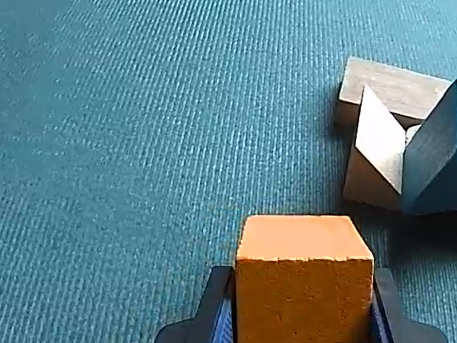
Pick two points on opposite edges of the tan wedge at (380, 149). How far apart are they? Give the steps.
Actual span ≈ 3.4 cm
Opposite edges: (370, 204), (389, 109)
Apparent span = √((389 - 370)² + (204 - 109)²) = 97 px
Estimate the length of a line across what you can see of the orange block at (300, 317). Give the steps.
Actual span ≈ 3.0 cm
Opposite edges: (233, 317), (369, 317)
Apparent span = 369 - 233 = 136 px
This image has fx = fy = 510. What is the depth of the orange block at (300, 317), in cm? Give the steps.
Distance from the camera = focal length · actual span / apparent span = 510 · 3.0 / 136 = 11.2 cm
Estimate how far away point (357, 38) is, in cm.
23.4
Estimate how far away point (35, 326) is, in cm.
12.7
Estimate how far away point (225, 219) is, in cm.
16.1
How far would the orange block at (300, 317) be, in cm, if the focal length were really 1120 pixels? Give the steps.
Distance from the camera = focal length · actual span / apparent span = 1120 · 3.0 / 136 = 24.7 cm
